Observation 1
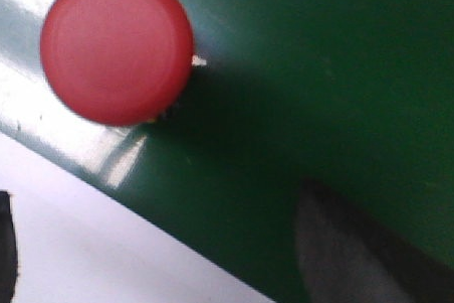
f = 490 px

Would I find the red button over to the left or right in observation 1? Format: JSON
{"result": "left"}
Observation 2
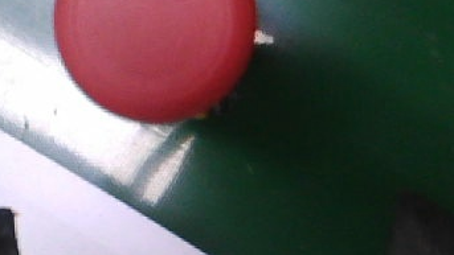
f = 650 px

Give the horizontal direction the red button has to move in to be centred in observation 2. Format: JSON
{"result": "right"}
